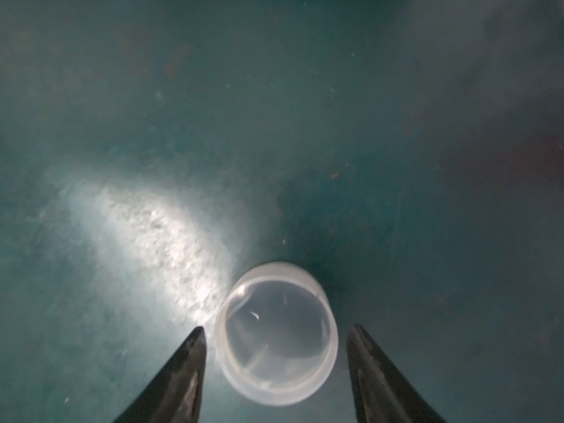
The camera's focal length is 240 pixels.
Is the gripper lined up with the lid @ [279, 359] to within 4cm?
yep

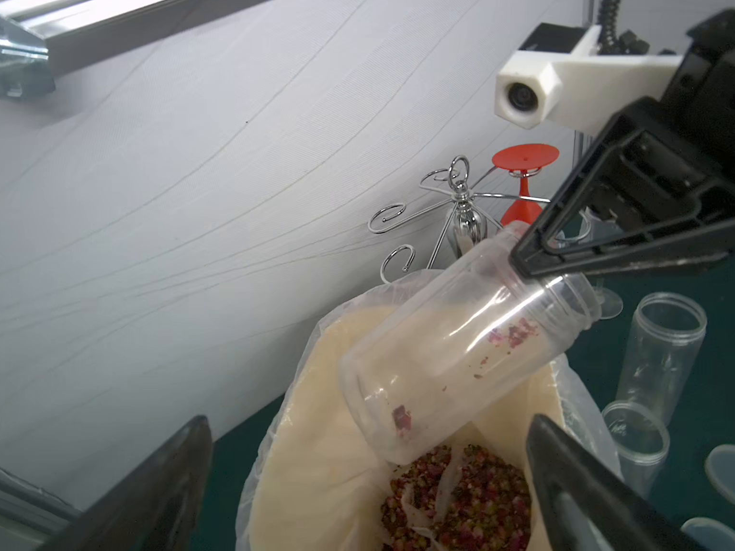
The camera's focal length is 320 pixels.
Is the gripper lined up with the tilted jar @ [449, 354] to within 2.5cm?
nope

